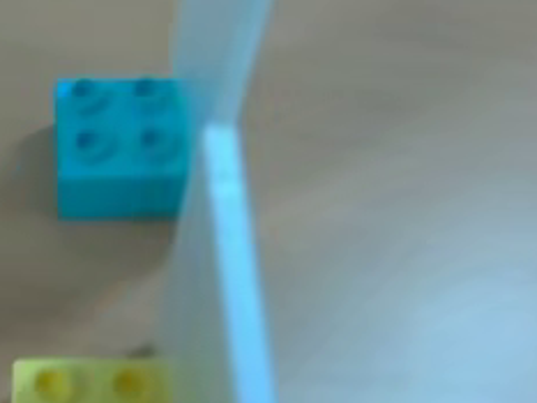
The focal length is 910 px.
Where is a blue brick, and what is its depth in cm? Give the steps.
Pixel: (118, 127)
Opposite edges: (122, 79), (122, 217)
Span in the image = 217 − 79 = 138 px
Physical span ≈ 3.5 cm
Depth = focal length × physical span / span in the image = 910 × 3.5 / 138 = 23.1 cm
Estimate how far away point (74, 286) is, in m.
0.221
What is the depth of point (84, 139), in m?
0.223
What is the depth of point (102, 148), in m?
0.221
